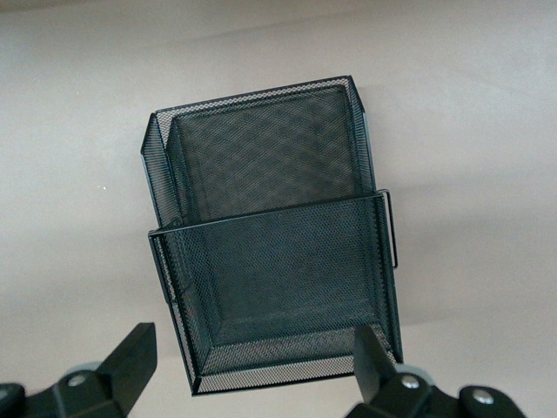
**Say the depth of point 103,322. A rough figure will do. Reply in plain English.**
Depth: 54 cm.

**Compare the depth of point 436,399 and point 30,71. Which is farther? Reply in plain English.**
Point 30,71 is the more distant one.

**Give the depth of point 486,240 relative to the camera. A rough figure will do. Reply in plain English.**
That's 50 cm.

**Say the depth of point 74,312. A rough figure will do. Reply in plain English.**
It's about 54 cm away.

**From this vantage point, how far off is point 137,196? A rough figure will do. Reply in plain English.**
Close to 50 cm.

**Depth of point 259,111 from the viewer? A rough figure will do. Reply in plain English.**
47 cm.

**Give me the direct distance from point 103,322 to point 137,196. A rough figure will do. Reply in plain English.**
Estimated: 22 cm.

